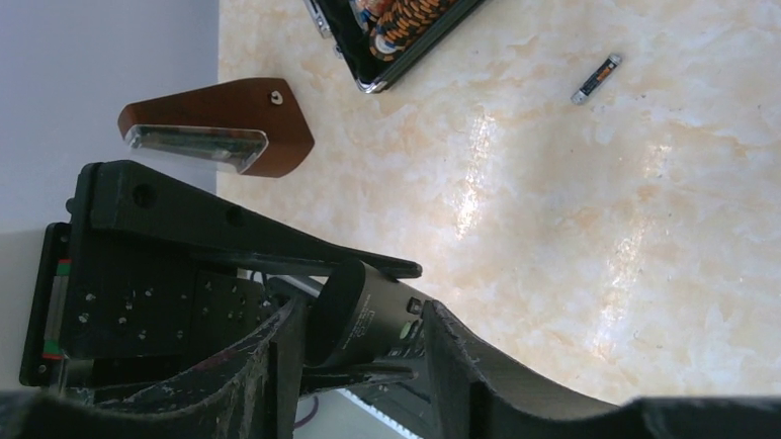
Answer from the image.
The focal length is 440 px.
<question>Determine the axial distance between the fingertips and the slim grey battery seen at (615, 60).
[a] 0.142m [b] 0.052m [c] 0.086m [d] 0.235m</question>
<answer>d</answer>
<question>I need to center on the slim grey battery seen at (615, 60). Shift left or right?
[a] left [b] right</question>
<answer>b</answer>
